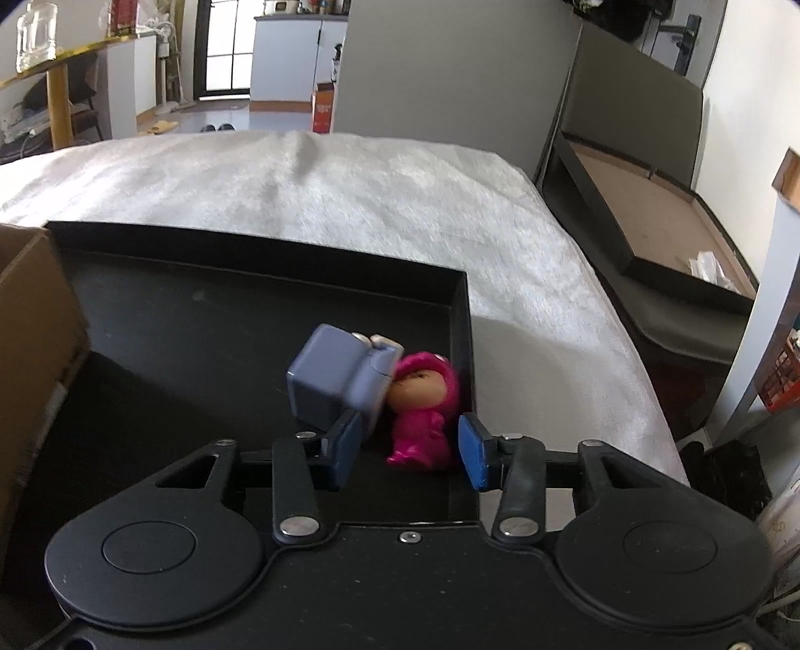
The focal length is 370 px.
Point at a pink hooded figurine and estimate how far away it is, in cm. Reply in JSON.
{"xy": [423, 391], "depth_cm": 17.3}
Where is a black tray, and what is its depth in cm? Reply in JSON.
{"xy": [201, 321], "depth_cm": 21.9}
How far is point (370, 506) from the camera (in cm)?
16.2
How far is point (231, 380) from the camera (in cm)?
19.6
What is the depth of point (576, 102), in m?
0.554
